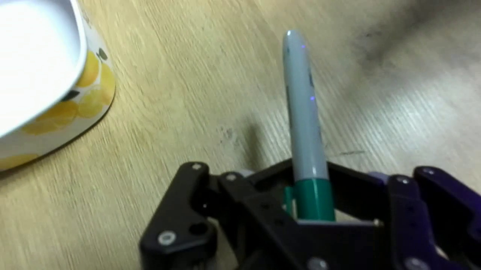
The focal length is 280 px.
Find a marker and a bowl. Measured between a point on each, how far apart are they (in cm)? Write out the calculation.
Marker: pixel (313, 192), depth ≈ 12.3 cm
Bowl: pixel (57, 78), depth ≈ 26.0 cm
Difference in the image plane ≈ 22.1 cm
Depth difference = 26.0 − 12.3 = 13.7 cm
Straight-line distance = √(difference in the image plane² + depth difference²) = √(22.1² + 13.7²) = 26.0 cm
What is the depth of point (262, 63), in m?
0.264
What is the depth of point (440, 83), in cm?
25.7
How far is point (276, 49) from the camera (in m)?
0.267
